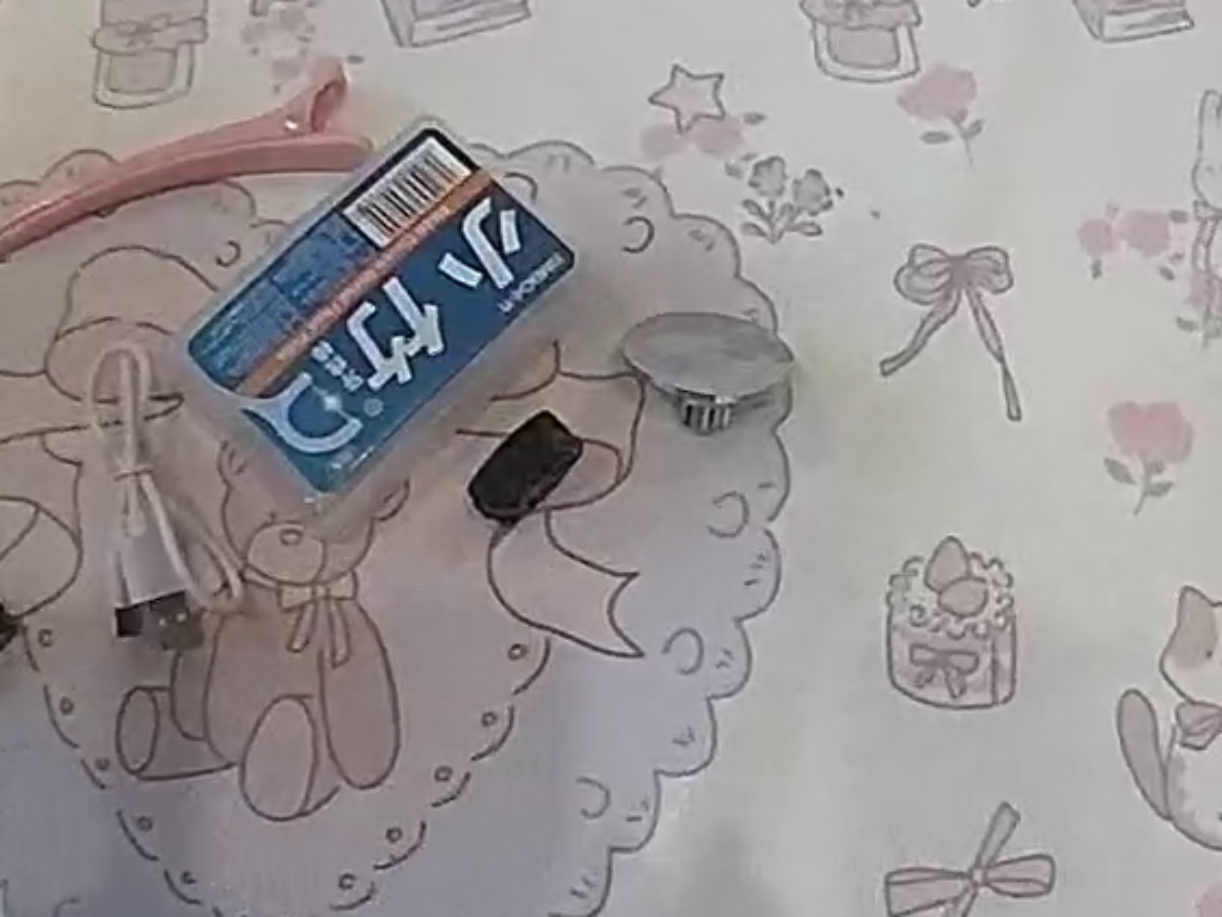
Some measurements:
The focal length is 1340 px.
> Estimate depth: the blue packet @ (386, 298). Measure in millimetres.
The blue packet @ (386, 298) sits 271 millimetres from the camera.
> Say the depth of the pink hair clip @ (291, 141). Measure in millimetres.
The camera is separated from the pink hair clip @ (291, 141) by 296 millimetres.
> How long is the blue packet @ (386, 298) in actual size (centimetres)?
A ruler laid along the blue packet @ (386, 298) would read about 7.4 centimetres.
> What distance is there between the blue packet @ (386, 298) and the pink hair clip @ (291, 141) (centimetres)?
The blue packet @ (386, 298) and the pink hair clip @ (291, 141) are 5.7 centimetres apart.
